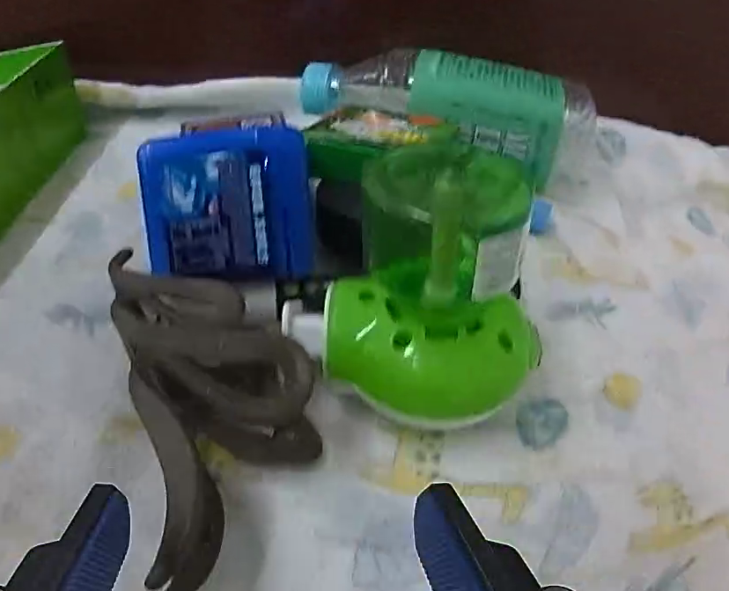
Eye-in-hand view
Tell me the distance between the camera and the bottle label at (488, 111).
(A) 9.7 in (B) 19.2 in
A
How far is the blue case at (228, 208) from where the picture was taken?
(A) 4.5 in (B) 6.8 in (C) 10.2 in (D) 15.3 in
B
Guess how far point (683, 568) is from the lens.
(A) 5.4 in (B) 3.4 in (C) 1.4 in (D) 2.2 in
A
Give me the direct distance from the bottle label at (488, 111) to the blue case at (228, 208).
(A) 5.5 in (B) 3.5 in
A
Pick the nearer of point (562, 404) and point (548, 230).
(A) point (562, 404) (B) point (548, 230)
A
